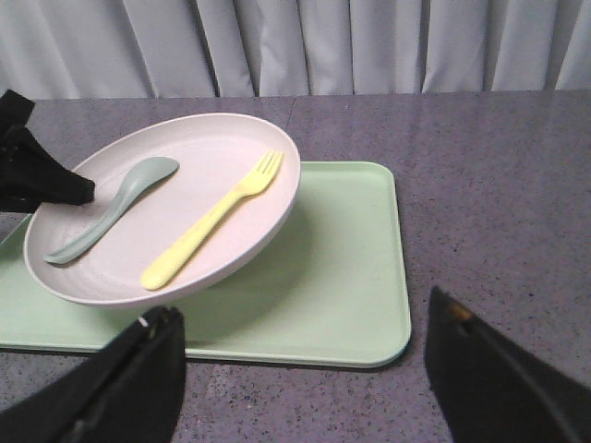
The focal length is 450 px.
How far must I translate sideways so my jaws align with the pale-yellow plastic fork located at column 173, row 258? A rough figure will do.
That's 0.10 m left.

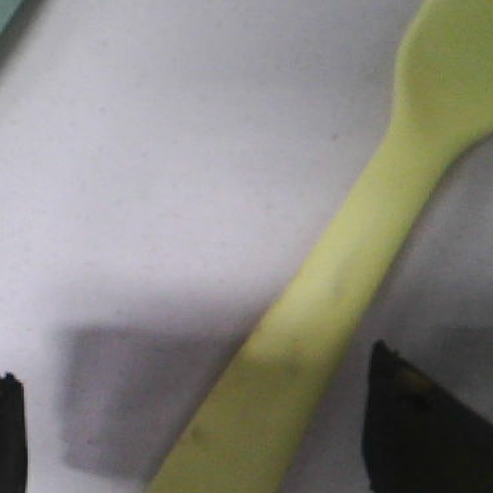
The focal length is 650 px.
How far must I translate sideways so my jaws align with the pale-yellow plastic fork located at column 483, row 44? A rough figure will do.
That's 0.05 m right.

